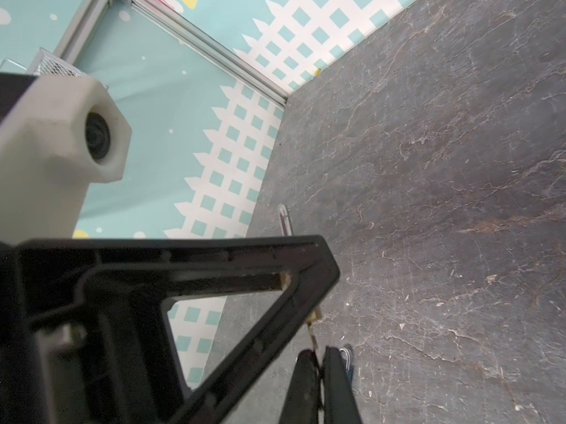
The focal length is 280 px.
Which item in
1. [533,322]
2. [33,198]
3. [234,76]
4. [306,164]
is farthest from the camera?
[234,76]

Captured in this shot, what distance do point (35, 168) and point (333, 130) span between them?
0.42 meters

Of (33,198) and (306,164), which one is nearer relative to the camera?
(33,198)

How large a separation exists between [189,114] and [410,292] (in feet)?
2.07

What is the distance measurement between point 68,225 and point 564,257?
275 mm

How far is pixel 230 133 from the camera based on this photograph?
742 millimetres

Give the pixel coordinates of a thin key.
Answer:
(313, 334)

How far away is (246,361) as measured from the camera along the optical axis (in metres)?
0.08

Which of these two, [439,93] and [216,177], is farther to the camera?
[216,177]

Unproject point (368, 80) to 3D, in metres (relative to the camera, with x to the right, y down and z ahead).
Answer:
(0.138, -0.198, 0.432)

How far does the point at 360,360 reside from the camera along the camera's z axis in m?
0.28

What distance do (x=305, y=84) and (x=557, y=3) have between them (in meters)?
0.50

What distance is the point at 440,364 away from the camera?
0.687ft

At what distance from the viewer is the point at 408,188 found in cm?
29.4

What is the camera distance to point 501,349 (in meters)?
0.18

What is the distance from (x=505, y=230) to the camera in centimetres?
19.7

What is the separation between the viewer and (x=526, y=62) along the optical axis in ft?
0.73

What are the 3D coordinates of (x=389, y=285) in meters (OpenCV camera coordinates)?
(0.111, 0.071, 0.276)
